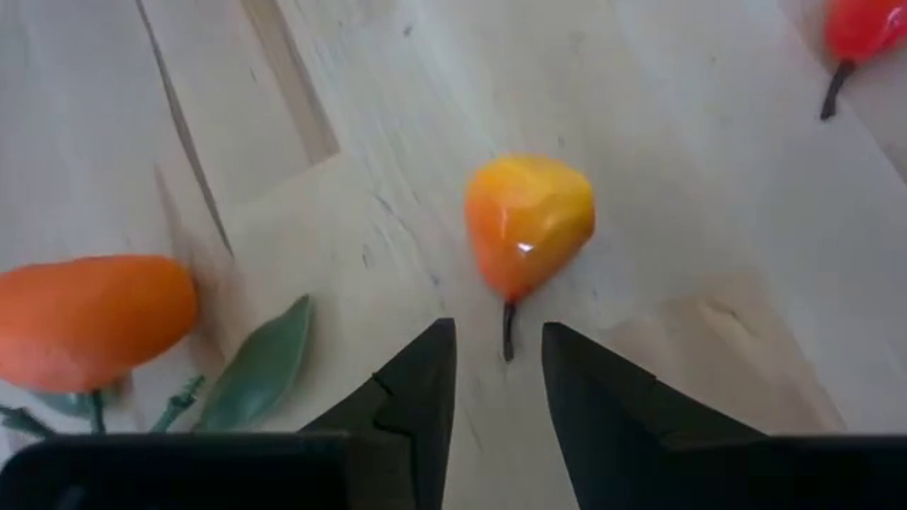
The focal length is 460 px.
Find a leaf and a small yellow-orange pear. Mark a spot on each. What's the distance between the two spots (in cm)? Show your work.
Leaf: pixel (267, 369), depth ≈ 12.8 cm
Small yellow-orange pear: pixel (527, 224), depth ≈ 10.1 cm
Gap in the image plane ≈ 7.9 cm
Depth gap = 12.8 - 10.1 = 2.7 cm
Total distance = √(gap in the image plane² + depth gap²) = √(7.9² + 2.7²) = 8.3 cm
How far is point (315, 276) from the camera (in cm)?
13.3
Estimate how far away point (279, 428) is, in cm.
12.8
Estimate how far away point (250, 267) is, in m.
0.137
